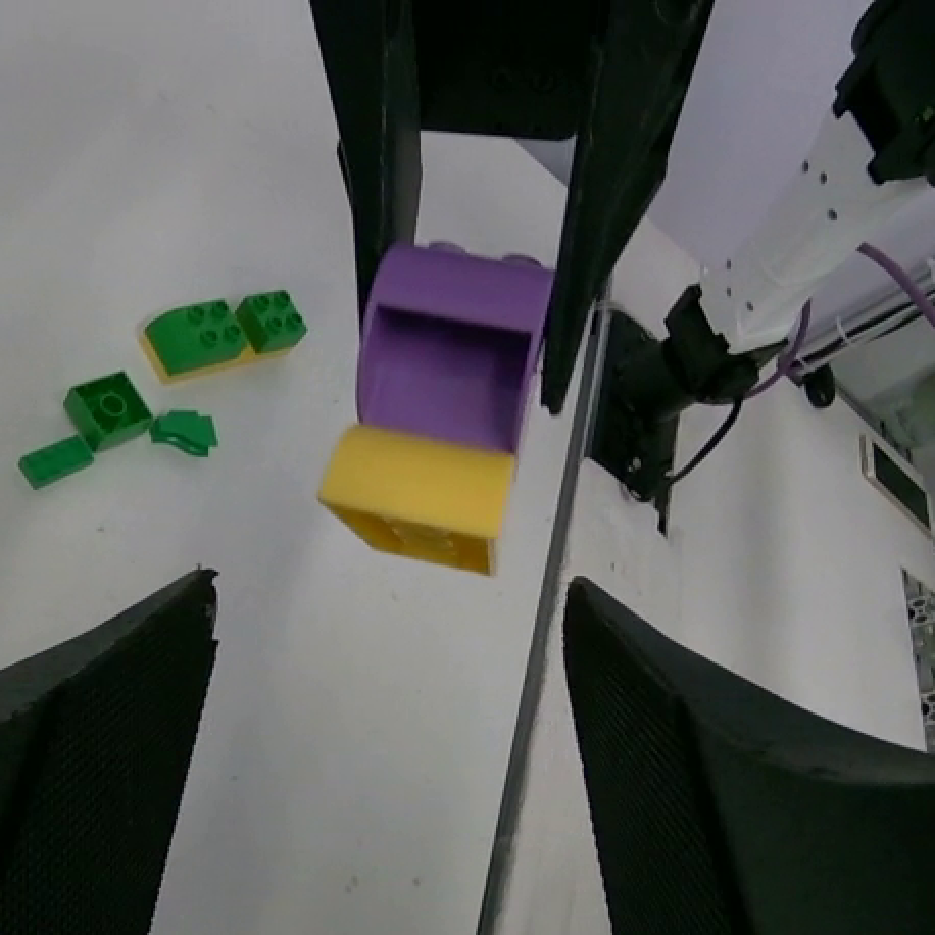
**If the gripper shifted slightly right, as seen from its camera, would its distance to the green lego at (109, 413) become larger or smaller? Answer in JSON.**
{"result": "larger"}

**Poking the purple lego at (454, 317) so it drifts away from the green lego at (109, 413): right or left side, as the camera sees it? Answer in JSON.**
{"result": "left"}

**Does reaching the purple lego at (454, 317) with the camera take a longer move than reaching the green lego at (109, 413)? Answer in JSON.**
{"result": "no"}

